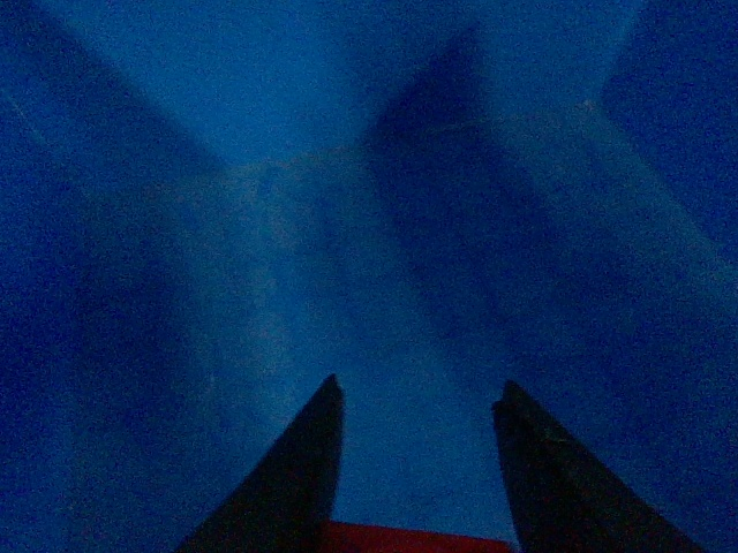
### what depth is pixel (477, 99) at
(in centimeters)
roughly 29.1 cm

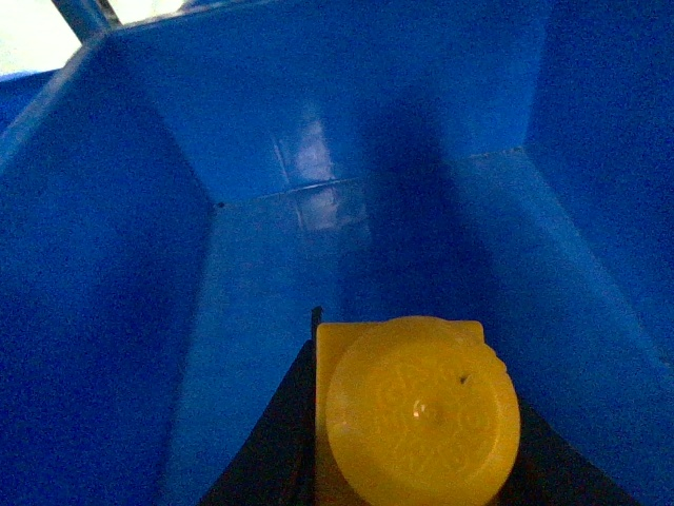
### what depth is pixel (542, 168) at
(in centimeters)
roughly 37.0 cm

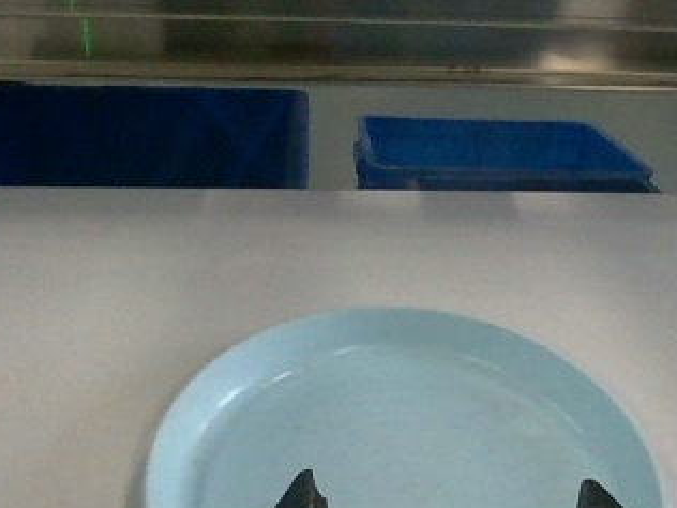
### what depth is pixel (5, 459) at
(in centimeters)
roughly 33.1 cm

